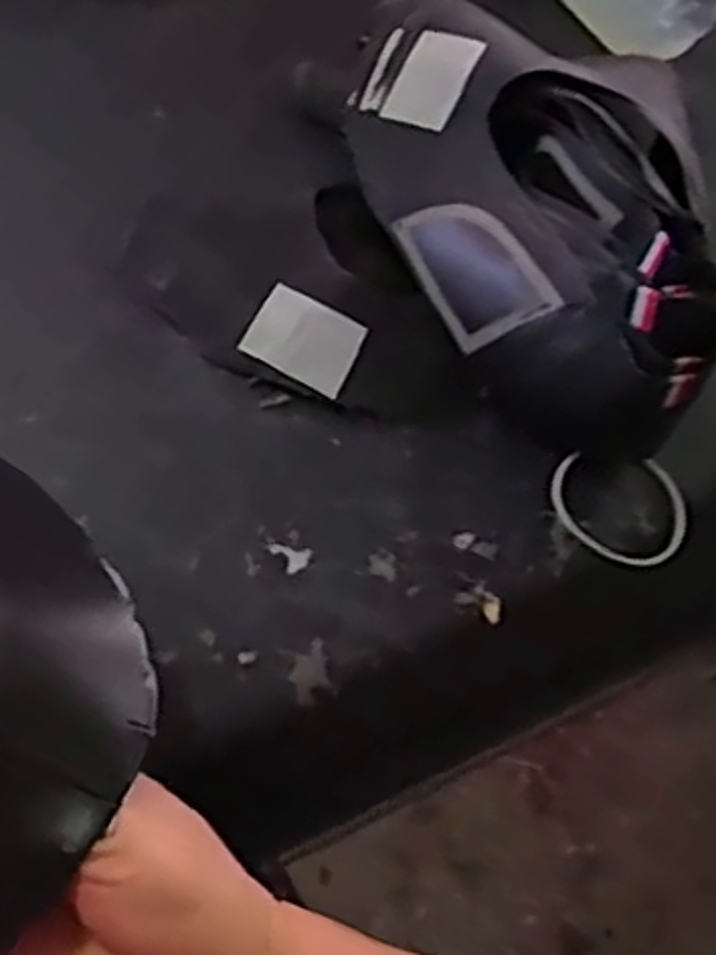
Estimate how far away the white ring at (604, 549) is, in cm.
46.5
